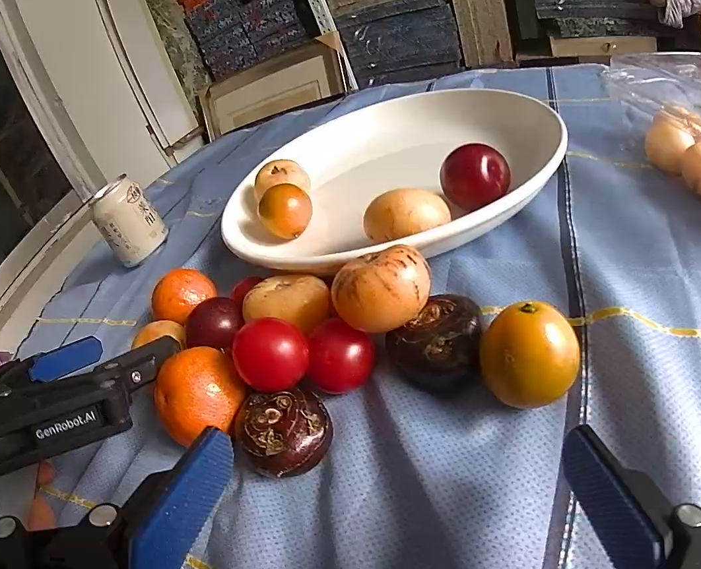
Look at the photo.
In this picture, how far from the camera is the spot at pixel (x=620, y=131), in cm? Tell me briefly. 27.1 centimetres or so.
What distance is the spot at pixel (x=336, y=238) from the camera at, in cm? Answer in a sentence. It's roughly 26.6 centimetres from the lens.
how far apart the spot at pixel (x=334, y=285) and the spot at pixel (x=73, y=327)
(in cm) Tell me briefly. Roughly 37.9 centimetres in a straight line.
Estimate depth: the spot at pixel (x=73, y=327). (in cm) Tell me briefly. Around 38.2 centimetres.
What is the distance between the spot at pixel (x=467, y=540) and the spot at pixel (x=620, y=131), measured point to point, in cm? Tell me briefly. 33.1 centimetres
